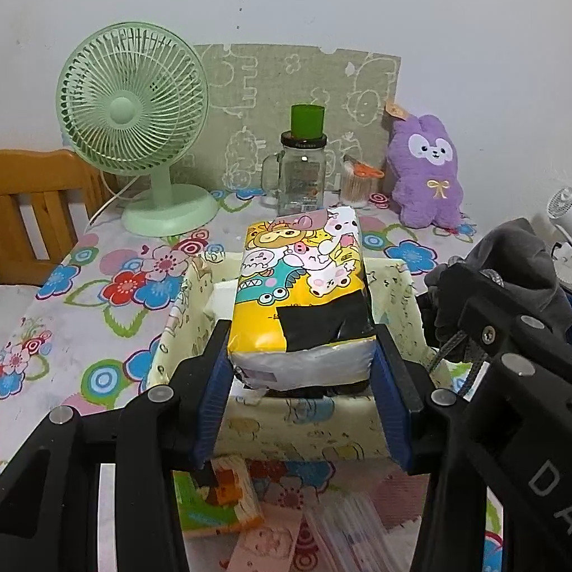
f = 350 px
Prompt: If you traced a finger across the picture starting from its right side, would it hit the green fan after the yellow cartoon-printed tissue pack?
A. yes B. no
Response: A

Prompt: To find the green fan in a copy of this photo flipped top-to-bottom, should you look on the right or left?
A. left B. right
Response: A

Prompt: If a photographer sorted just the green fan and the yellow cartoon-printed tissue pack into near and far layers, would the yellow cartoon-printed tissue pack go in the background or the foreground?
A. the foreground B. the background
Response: A

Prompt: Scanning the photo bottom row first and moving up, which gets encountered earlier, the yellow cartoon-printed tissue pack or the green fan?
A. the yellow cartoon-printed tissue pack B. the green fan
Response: A

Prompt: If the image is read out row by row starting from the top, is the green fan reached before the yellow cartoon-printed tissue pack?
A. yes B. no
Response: A

